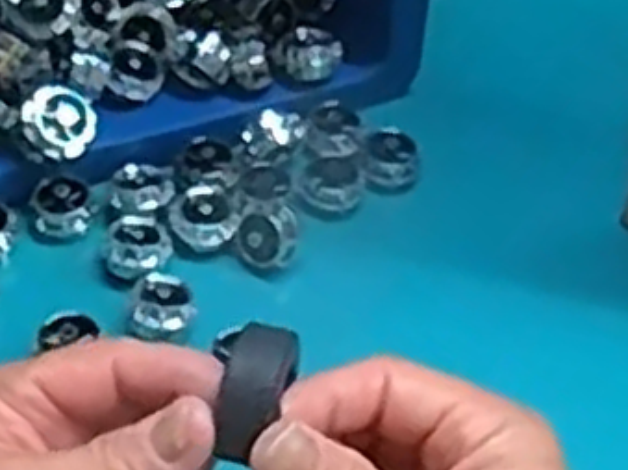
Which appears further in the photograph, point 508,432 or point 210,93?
point 210,93

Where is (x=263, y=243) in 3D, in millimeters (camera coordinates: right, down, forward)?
(-18, 3, 478)

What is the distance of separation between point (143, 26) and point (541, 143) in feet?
0.568

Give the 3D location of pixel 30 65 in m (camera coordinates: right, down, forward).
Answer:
(-0.106, -0.063, 0.488)

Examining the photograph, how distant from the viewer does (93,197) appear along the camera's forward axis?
49.2 cm

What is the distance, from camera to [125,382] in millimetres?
350

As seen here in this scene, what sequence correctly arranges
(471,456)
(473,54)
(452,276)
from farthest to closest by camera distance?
(473,54)
(452,276)
(471,456)

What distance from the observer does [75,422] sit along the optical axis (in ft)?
1.154

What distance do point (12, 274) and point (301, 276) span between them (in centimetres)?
10.8

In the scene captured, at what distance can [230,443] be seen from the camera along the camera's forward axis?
1.110ft

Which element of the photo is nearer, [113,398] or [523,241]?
[113,398]

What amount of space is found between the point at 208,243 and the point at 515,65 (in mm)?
179

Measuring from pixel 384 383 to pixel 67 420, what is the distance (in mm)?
86

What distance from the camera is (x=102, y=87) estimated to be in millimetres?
506

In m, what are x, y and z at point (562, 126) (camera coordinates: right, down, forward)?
(0.107, -0.047, 0.562)

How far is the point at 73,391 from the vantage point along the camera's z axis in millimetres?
353

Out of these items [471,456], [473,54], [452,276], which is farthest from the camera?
[473,54]

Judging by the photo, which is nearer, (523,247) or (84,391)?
(84,391)

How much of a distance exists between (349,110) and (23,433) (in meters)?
0.229

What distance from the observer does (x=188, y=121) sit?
51.2cm

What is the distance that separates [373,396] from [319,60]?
211 mm

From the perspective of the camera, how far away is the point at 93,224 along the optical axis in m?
0.491

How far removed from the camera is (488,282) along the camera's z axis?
0.504 m
